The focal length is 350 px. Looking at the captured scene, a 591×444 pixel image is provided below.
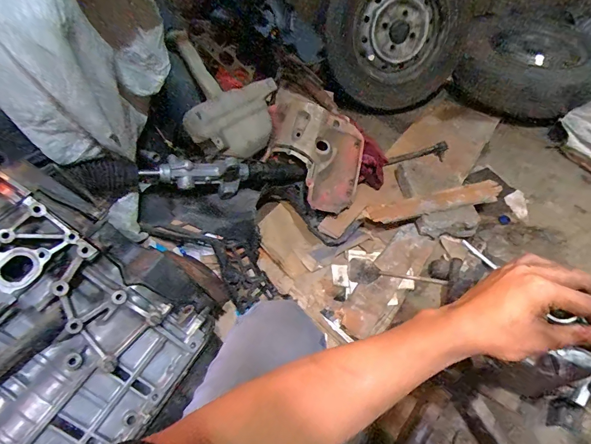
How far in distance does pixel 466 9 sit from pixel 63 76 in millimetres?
1362

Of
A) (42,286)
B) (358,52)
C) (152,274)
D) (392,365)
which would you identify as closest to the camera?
(392,365)

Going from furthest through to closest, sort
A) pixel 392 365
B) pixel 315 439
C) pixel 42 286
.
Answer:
pixel 42 286 → pixel 392 365 → pixel 315 439

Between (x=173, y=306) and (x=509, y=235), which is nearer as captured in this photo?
(x=173, y=306)

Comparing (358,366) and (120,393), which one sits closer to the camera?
(358,366)

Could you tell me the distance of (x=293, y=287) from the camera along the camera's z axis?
942 mm

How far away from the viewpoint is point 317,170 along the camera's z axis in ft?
3.384

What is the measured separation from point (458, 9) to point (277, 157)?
92.2 cm

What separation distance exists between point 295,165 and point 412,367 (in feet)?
2.526

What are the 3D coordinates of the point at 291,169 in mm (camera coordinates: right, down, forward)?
(-12, -150, 1017)

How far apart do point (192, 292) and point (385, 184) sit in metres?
0.716

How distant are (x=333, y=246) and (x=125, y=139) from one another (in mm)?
595

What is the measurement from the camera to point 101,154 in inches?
29.47

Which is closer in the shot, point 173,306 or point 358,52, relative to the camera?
point 173,306

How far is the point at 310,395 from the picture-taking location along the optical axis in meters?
0.292

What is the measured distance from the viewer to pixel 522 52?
4.426ft

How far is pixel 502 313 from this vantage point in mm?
319

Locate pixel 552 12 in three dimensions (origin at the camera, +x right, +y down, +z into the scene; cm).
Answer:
(99.3, -80.9, 136.9)

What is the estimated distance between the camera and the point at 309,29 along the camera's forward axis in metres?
1.141

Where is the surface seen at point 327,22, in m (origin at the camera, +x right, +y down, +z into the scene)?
(0.103, -0.652, 1.160)

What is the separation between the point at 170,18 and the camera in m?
0.817

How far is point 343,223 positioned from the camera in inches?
41.50

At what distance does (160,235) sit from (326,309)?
48.2cm
